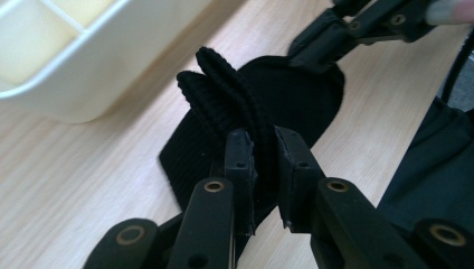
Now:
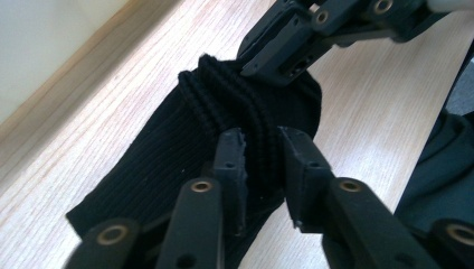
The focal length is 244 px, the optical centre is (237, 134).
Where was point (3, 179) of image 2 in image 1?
[117, 132]
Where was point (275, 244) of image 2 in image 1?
hidden
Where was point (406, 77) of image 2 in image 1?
[408, 70]
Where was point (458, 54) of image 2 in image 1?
[451, 53]
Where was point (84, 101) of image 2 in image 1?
[169, 79]
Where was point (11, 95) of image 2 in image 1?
[128, 72]
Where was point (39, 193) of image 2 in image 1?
[141, 142]
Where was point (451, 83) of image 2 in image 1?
[444, 76]
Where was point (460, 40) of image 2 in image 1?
[452, 43]
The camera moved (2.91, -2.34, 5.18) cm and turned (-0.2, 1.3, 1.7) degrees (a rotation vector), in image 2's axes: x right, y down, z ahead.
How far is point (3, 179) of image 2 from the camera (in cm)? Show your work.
In image 1: (117, 132)
Lens distortion: small
Corrected for the turn = (117, 132) rotated by (0.2, -1.3, -1.7) degrees = (110, 135)
Parallax in x = 110 - 3 = 107 px
Pixels from centre = 110 - 237 = -127 px
Depth = (focal length * move right - pixels from centre * move ahead) / parallax = (244 * 2.91 - (-127) * 5.18) / 107 = (710.04 - (-657.86)) / 107 = 1367.9 / 107 = 12.8 cm
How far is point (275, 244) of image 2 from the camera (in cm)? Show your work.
In image 1: hidden, so can't triangulate
Depth by eye ~ 14.0 cm
